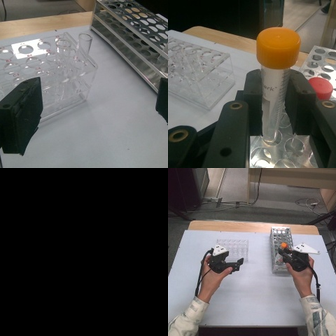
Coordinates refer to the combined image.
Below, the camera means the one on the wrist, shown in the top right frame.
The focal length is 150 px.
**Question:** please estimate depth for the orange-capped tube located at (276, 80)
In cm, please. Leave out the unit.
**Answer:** 7.5

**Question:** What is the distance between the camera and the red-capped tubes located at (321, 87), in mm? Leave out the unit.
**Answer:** 115

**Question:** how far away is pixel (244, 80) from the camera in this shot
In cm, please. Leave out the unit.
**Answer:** 33.2

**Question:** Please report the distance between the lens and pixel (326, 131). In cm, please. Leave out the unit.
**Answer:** 5.9

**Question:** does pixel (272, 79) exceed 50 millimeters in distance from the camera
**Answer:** Yes

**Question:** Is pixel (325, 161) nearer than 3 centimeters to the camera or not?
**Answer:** No

